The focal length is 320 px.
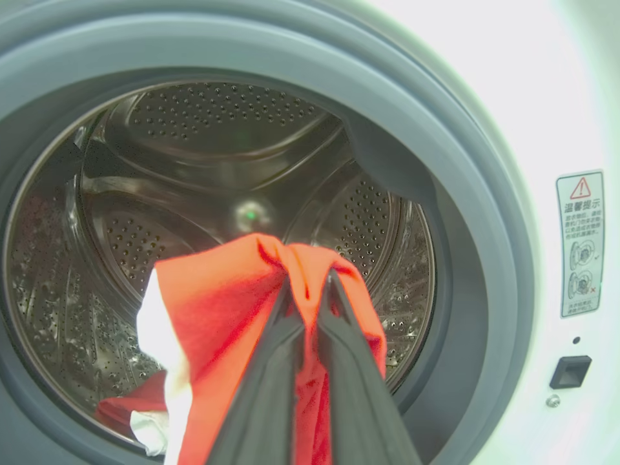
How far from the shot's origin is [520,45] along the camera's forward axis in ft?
0.354

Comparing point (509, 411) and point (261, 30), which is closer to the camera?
point (261, 30)

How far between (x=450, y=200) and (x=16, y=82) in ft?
0.524

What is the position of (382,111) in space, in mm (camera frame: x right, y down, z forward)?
(25, -42, 106)

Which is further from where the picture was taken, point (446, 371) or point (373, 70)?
point (446, 371)

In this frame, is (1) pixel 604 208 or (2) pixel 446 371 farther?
(2) pixel 446 371

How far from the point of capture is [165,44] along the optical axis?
0.308ft

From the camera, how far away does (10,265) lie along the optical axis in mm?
202

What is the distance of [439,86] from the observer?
10.9 centimetres

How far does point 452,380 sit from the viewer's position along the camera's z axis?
0.186 m

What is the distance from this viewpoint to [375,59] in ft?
0.333

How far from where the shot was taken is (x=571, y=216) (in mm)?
131

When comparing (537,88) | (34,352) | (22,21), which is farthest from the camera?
(34,352)

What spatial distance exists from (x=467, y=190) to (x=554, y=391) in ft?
0.430

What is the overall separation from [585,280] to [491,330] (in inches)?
1.94

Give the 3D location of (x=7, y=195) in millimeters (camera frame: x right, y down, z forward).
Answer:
(-163, -20, 161)

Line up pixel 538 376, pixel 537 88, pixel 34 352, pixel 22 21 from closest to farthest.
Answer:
pixel 22 21 → pixel 537 88 → pixel 538 376 → pixel 34 352

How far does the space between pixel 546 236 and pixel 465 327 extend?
6.6cm

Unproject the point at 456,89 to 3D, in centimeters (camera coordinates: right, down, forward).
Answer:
(5.4, -5.2, 11.2)

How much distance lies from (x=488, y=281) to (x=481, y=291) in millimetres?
12

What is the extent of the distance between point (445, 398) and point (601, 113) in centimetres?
16.9

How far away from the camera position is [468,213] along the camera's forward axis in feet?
0.412

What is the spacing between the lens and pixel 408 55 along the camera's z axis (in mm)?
106
